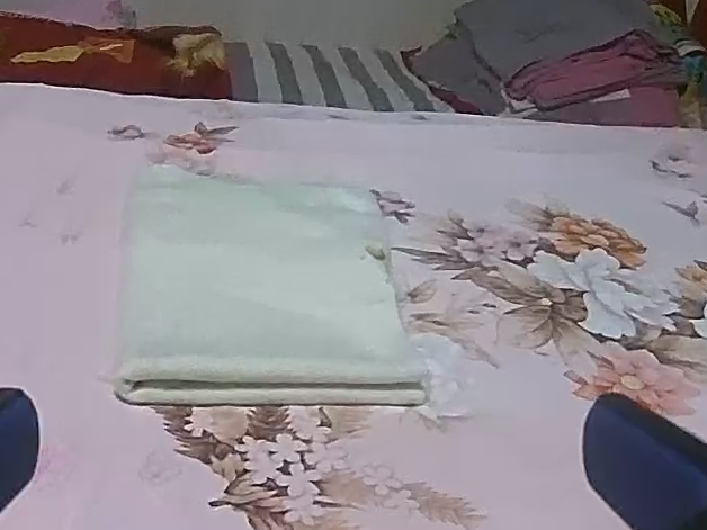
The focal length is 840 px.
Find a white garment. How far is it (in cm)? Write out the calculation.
Position in the image: (256, 292)
Edges: (123, 284), (392, 287)
Apparent size = √((392 - 123)² + (287 - 284)²) = 269 px
Physical size ≈ 16.2 cm
Depth = focal length · physical size / apparent size = 840 · 16.2 / 269 = 50.6 cm
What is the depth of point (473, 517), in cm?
36.1
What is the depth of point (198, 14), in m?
2.27
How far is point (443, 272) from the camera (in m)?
0.61
